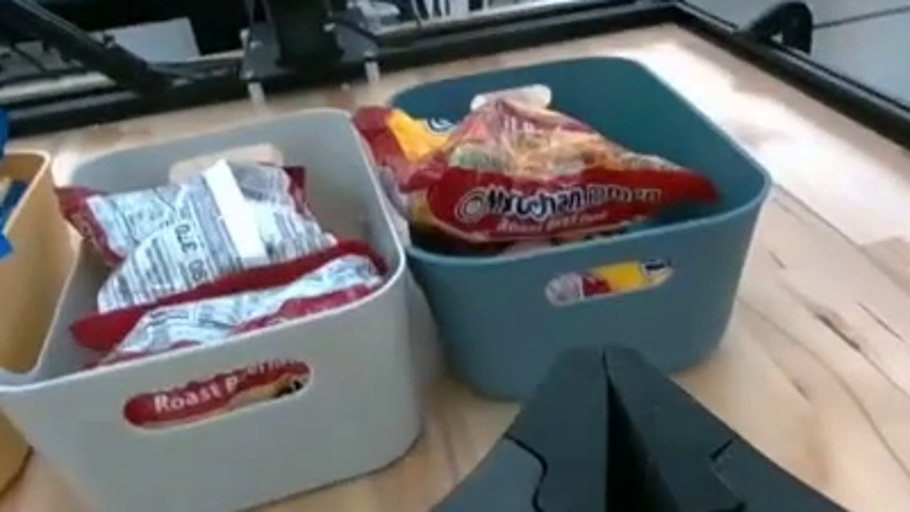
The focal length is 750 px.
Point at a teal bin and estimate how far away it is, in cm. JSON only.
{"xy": [506, 326], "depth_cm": 27.9}
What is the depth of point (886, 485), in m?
0.27
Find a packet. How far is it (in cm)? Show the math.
Location: (199, 324)
Edge pixels: (119, 344), (378, 271)
Apparent span = √((378 − 119)² + (344 − 271)²) = 269 px
True span ≈ 9.4 cm
Depth = focal length × true span ÷ apparent span = 750 × 9.4 ÷ 269 = 26.2 cm
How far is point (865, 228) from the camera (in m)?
0.41
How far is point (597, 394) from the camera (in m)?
0.09
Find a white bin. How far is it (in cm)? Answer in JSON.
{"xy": [208, 467], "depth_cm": 27.1}
